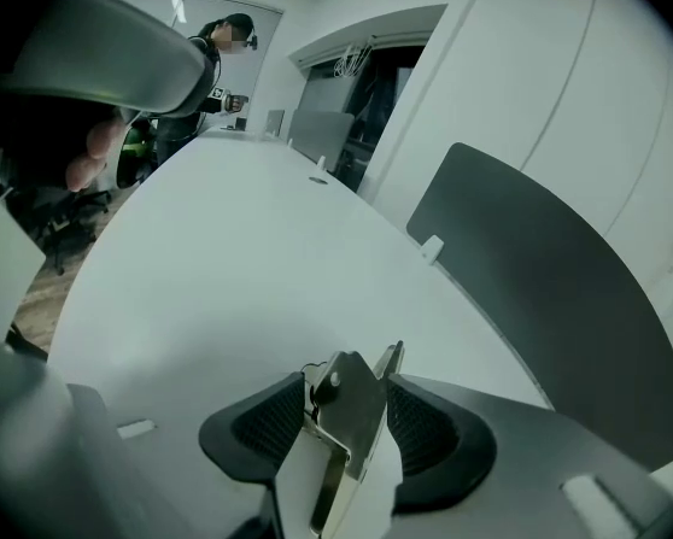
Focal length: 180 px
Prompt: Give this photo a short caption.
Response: Gripper holding a metal tool over a white table

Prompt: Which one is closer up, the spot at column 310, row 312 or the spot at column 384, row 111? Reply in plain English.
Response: Looking at the spot at column 310, row 312 and the spot at column 384, row 111, what sits nearer the lens is the spot at column 310, row 312.

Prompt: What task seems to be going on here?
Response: A gripper seems to be picking up or moving a metal tool on a table.

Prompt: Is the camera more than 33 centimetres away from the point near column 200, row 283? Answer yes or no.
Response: no

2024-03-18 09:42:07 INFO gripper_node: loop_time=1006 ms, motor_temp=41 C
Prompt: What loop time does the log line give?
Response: 1006 ms

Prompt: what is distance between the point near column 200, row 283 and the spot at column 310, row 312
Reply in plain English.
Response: The direct distance between the point near column 200, row 283 and the spot at column 310, row 312 works out to 12.3 centimetres.

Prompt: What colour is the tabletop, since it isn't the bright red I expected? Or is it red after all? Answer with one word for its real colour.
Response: White

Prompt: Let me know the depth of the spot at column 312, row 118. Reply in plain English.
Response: As far as I can tell, the spot at column 312, row 118 is 82.7 centimetres from the camera.

